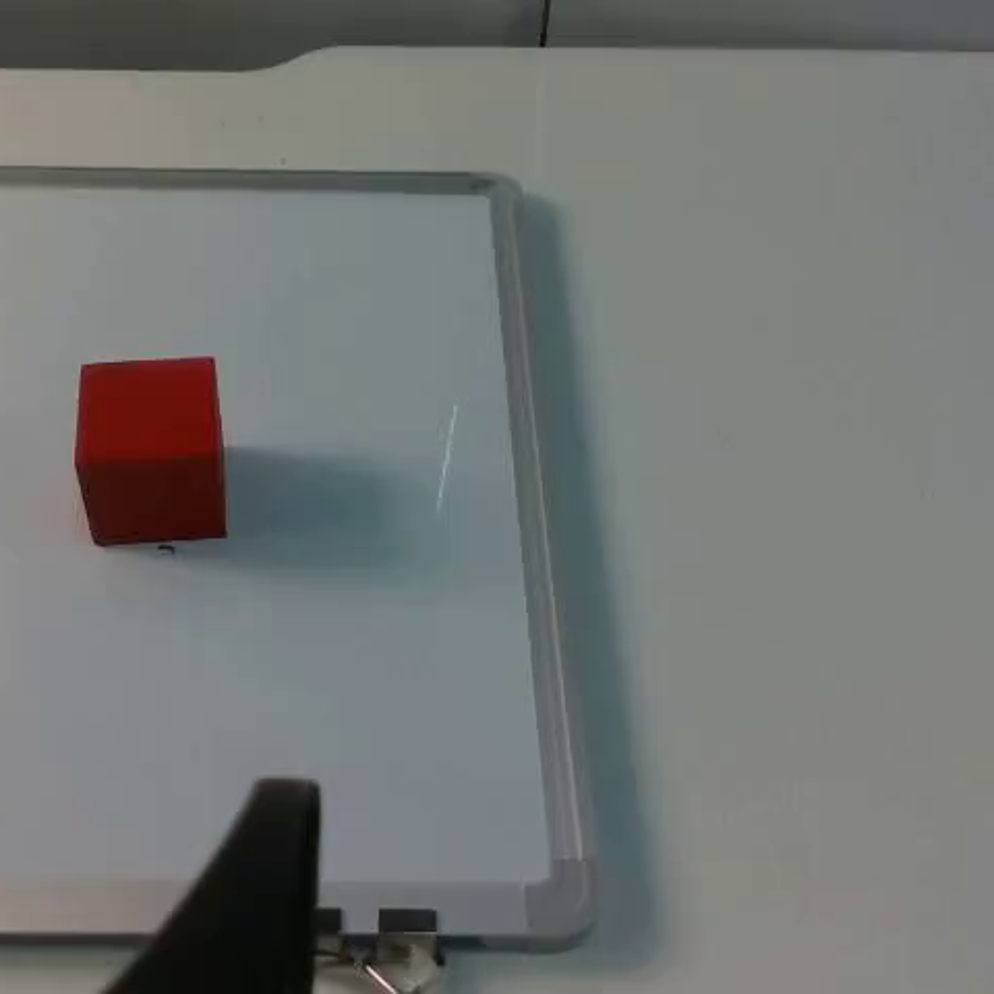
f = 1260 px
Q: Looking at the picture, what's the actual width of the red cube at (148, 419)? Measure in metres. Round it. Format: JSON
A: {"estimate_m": 0.05}
